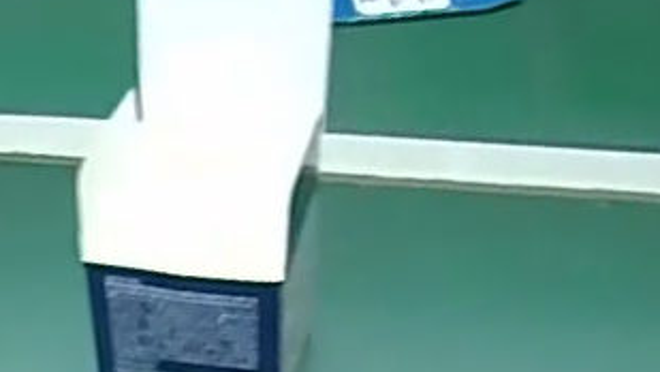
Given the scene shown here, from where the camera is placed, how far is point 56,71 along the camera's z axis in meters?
0.776

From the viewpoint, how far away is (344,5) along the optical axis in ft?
2.642

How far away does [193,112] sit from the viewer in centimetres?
47.9

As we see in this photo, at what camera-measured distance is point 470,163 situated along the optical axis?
0.848 metres

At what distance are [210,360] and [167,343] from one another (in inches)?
0.75

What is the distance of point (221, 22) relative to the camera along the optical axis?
480 mm

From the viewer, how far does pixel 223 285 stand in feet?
1.564

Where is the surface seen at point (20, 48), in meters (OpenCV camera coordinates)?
(-0.195, -0.086, 0.766)

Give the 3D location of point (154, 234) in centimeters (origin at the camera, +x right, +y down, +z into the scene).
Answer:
(-6.9, 1.9, 47.2)

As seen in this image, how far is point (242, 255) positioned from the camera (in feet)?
1.544

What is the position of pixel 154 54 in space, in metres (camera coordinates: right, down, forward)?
(-0.071, -0.053, 0.495)

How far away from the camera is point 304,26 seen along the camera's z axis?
0.483 m

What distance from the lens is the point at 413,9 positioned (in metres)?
0.808
